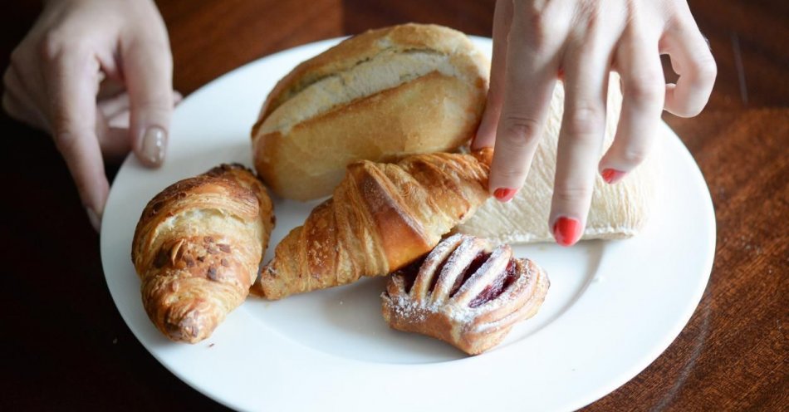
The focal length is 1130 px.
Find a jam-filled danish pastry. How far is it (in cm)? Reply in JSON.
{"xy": [464, 294], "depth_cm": 44.2}
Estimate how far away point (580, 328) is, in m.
0.448
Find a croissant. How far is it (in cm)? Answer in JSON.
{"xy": [377, 222], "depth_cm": 46.1}
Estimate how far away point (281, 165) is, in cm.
50.6
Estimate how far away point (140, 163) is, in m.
0.534
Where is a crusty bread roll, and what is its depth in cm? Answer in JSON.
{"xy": [369, 105], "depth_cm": 49.5}
